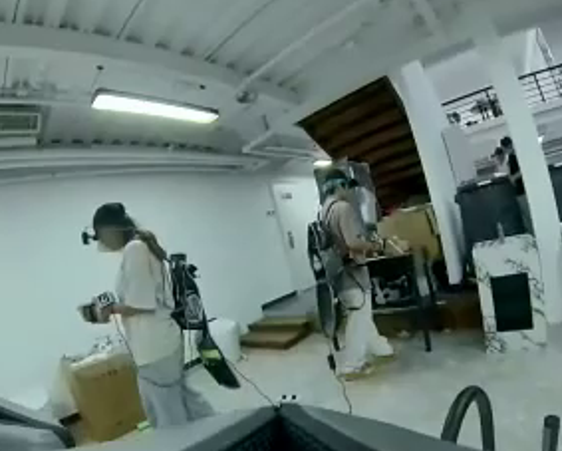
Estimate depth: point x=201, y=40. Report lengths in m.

2.17 m

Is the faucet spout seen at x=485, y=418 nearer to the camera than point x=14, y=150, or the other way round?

the faucet spout seen at x=485, y=418

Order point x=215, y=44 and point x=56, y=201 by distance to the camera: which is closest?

point x=215, y=44

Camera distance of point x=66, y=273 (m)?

2.65 m

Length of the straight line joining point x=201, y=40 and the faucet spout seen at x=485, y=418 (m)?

2.69 m

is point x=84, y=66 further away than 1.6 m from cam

yep

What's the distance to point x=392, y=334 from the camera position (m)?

2.77 m

